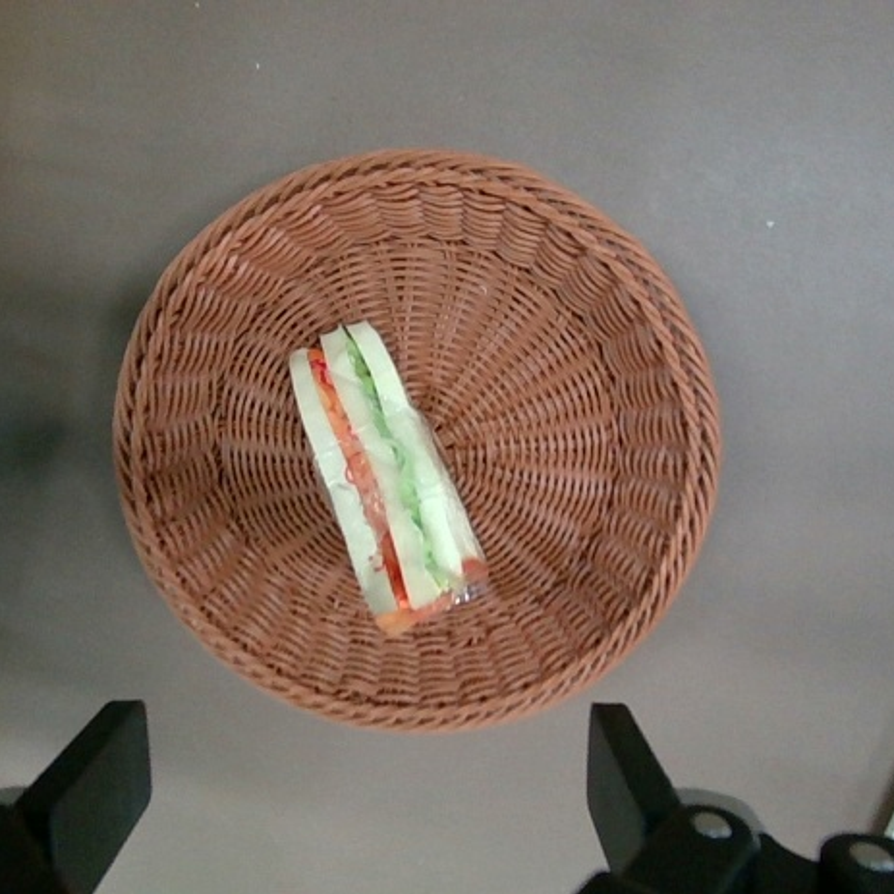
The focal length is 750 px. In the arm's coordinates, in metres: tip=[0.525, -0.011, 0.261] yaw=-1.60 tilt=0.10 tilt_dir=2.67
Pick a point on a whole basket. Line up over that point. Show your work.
Whole basket: at (580, 387)
Where the gripper would land: (415, 500)
Error right in the image ≈ 0.081 m
Error up in the image ≈ 0.035 m
Image right, in the arm's axes = (cos(yaw), sin(yaw)) = (cos(-1.60), sin(-1.60)) = (-0.029, -1.000)
Image up, in the arm's axes = (-sin(yaw), cos(yaw)) = (1.000, -0.029)
Move = error right × image right + error up × image up = 0.081 × (-0.029, -1.000) + 0.035 × (1.000, -0.029) = (0.033, -0.082) m
New position = tip + move = (0.525, -0.011) + (0.033, -0.082) = (0.558, -0.093) m
Distance to move = √(0.033² + (-0.082)²) = 0.088 m
Lined up before moving (within 0.02 m)? 0.088 ≥ 0.02, so no
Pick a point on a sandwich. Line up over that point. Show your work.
Sandwich: at (383, 481)
Where the gripper would land: (415, 500)
Error right in the image ≈ -0.014 m
Error up in the image ≈ 0.006 m
Image right, in the arm's axes = (cos(yaw), sin(yaw)) = (cos(-1.60), sin(-1.60)) = (-0.029, -1.000)
Image up, in the arm's axes = (-sin(yaw), cos(yaw)) = (1.000, -0.029)
Move = error right × image right + error up × image up = -0.014 × (-0.029, -1.000) + 0.006 × (1.000, -0.029) = (0.006, 0.014) m
New position = tip + move = (0.525, -0.011) + (0.006, 0.014) = (0.531, 0.003) m
Distance to move = √(0.006² + 0.014²) = 0.015 m
Lined up before moving (within 0.02 m)? 0.015 < 0.02, so yes
